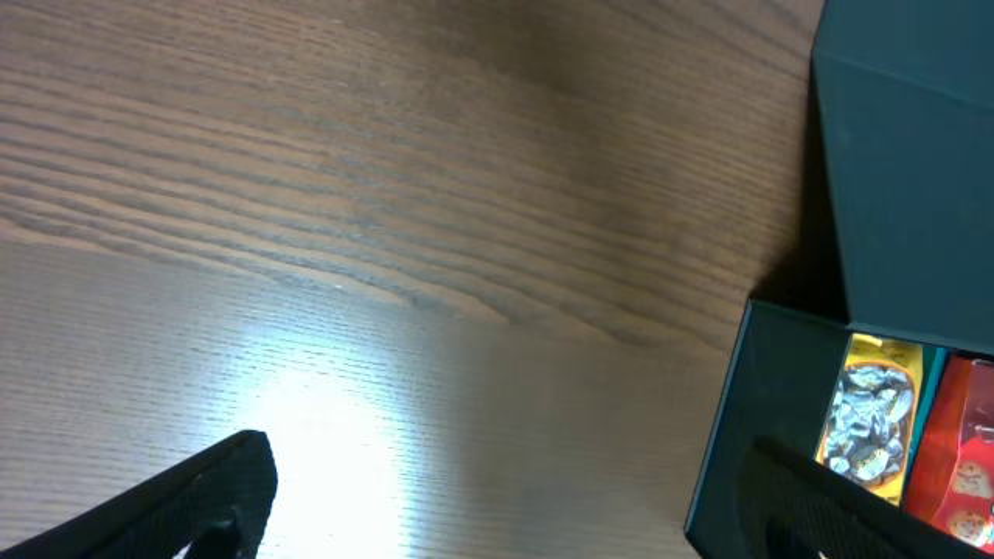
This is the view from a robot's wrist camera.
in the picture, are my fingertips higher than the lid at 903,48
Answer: no
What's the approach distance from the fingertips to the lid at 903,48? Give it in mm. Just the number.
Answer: 301
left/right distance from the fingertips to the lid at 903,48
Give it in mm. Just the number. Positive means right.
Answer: 271
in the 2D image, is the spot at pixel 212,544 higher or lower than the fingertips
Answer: lower
